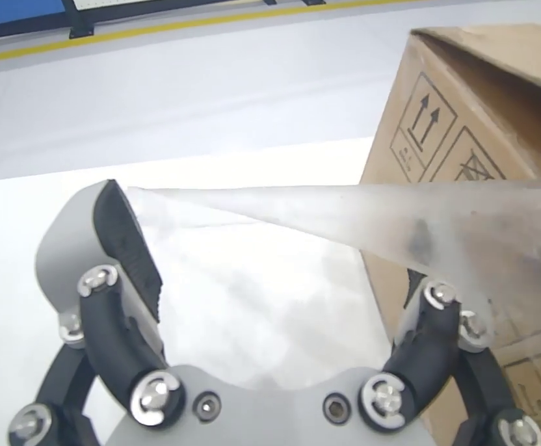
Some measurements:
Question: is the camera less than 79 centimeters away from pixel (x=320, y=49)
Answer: no

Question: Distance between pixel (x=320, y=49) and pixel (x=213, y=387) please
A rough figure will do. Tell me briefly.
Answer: approx 178 centimeters

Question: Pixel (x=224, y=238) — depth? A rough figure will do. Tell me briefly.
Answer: 26 centimeters or so.

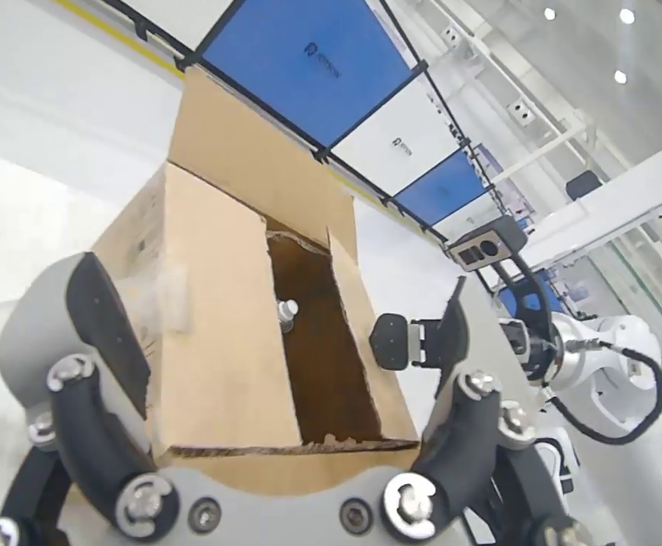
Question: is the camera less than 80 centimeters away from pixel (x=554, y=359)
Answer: yes

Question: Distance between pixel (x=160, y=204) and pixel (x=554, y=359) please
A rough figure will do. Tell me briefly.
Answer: approx 38 centimeters

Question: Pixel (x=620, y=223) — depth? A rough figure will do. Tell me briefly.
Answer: 517 centimeters or so.

